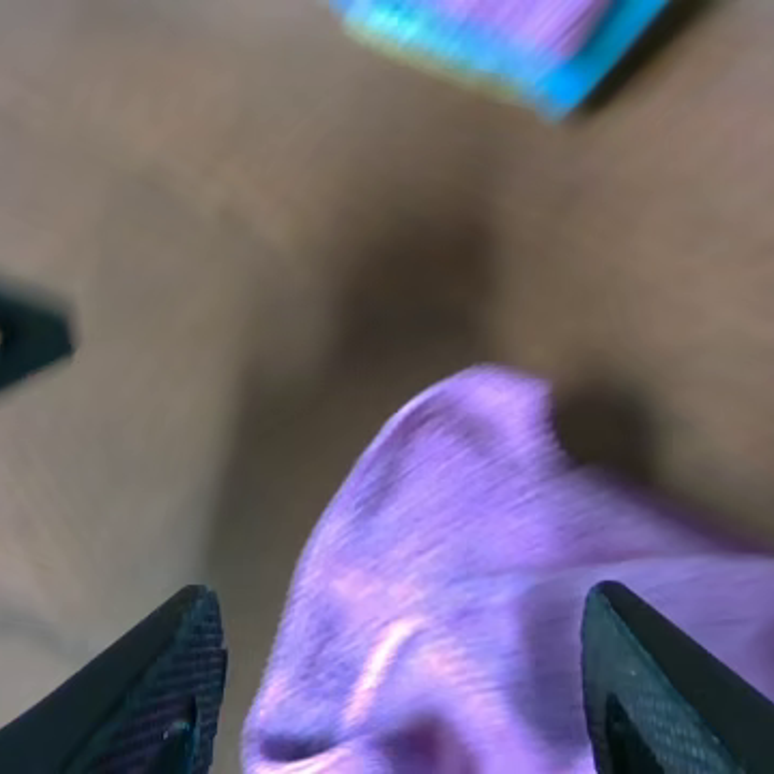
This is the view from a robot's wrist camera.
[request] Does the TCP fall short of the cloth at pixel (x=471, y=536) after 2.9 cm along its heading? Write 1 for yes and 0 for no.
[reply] 1
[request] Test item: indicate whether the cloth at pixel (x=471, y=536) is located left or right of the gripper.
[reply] right
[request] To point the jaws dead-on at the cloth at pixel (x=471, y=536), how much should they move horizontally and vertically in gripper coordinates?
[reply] right 2.0 cm and down 3.7 cm
